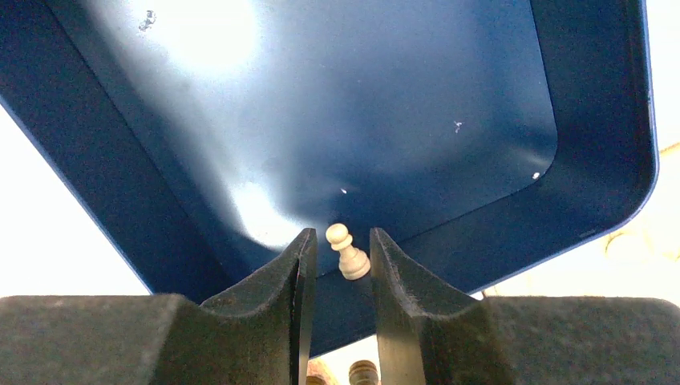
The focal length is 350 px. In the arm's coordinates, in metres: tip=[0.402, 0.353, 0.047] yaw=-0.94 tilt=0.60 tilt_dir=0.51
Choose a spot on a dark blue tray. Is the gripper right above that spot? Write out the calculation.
Dark blue tray: pixel (438, 120)
Going straight down, the gripper lands at: (341, 225)
Offset right in the image ≈ 0.047 m
Offset up in the image ≈ 0.045 m
Image right, in the arm's axes = (cos(yaw), sin(yaw)) = (cos(-0.94), sin(-0.94)) = (0.590, -0.808)
Image up, in the arm's axes = (-sin(yaw), cos(yaw)) = (0.808, 0.590)
Move = offset right × image right + offset up × image up = 0.047 × (0.590, -0.808) + 0.045 × (0.808, 0.590) = (0.064, -0.011) m
Goal = tip + move = (0.402, 0.353) + (0.064, -0.011) = (0.466, 0.342) m
Distance to move = √(0.064² + (-0.011)²) = 0.065 m
Lined up (within 0.02 m)? 0.065 ≥ 0.02, so no
